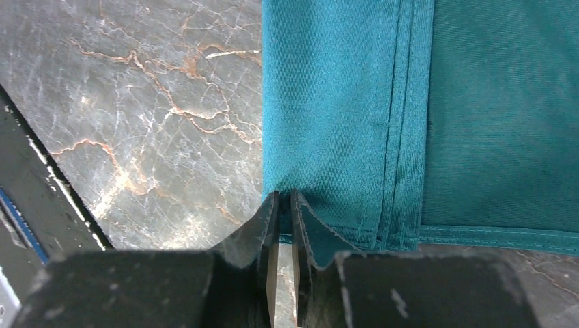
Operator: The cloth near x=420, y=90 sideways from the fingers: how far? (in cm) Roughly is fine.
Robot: right by 6 centimetres
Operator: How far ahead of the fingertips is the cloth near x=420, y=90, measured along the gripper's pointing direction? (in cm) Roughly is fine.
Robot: ~2 centimetres
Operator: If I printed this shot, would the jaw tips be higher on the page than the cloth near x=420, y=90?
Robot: no
